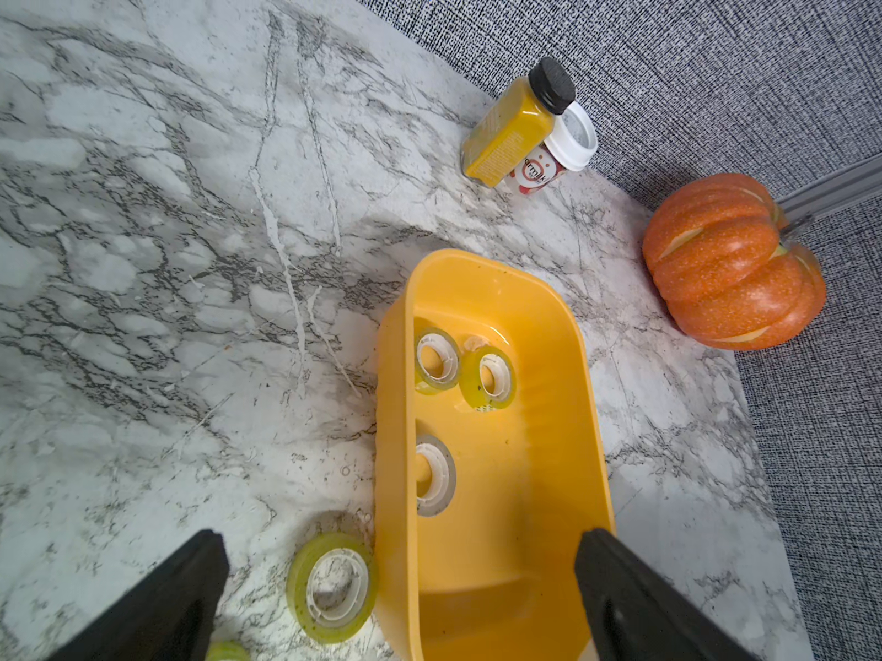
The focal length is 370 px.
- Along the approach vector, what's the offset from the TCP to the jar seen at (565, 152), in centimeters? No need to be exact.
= 32
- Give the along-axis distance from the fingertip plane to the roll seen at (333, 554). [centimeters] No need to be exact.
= 7
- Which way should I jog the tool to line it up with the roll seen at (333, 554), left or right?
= left
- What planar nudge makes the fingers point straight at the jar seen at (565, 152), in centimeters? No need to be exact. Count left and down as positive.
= (-16, -8)
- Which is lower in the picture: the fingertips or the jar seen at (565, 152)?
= the fingertips
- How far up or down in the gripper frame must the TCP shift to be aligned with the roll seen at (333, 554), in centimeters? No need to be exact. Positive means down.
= 10
